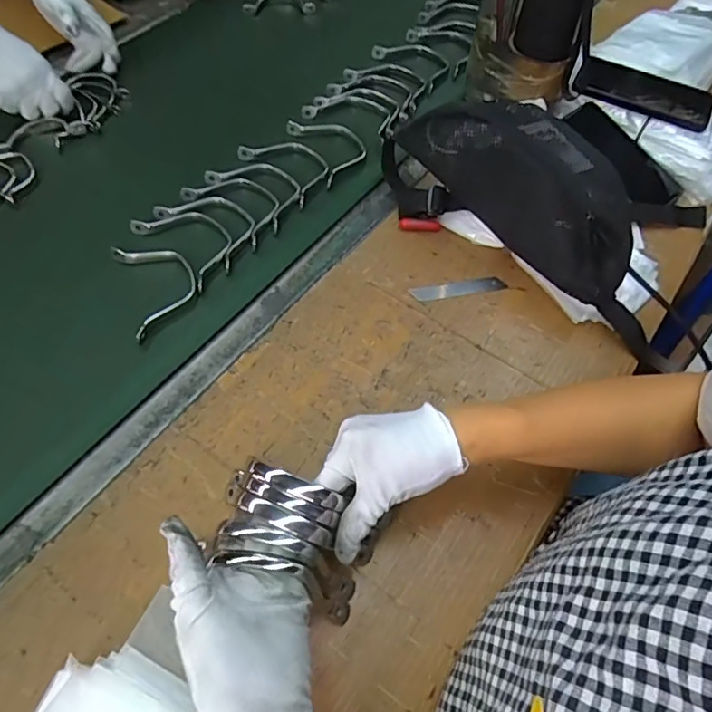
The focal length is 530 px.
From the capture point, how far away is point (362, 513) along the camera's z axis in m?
0.379

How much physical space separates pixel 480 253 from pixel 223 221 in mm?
298

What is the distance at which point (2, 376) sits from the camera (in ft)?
1.593

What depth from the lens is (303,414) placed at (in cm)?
49.1

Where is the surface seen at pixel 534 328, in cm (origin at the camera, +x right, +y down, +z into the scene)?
(18.5, -2.9, 54.8)

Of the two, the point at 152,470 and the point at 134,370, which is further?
the point at 134,370

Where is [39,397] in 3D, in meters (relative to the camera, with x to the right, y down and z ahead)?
(-0.294, 0.038, 0.491)

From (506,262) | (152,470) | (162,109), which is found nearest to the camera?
(152,470)

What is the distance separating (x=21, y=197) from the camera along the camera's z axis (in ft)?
2.065

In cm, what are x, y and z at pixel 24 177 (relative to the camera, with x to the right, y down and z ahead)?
(-40.1, -21.7, 64.2)

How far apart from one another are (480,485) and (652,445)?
0.463 ft

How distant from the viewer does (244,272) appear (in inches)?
22.57

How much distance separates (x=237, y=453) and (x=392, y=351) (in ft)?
0.584

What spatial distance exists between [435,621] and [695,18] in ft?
2.772

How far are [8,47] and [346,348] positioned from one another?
56.9 cm

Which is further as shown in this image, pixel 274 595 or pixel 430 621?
pixel 430 621

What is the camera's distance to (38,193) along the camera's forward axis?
640 millimetres

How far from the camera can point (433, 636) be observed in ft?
1.304

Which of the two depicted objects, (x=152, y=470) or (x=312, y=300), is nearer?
(x=152, y=470)

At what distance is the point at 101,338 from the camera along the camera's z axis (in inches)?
20.33

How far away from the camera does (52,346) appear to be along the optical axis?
504mm

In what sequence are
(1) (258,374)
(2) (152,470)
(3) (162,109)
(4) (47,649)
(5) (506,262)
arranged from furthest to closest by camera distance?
(3) (162,109), (5) (506,262), (1) (258,374), (2) (152,470), (4) (47,649)

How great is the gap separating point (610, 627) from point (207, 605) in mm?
215
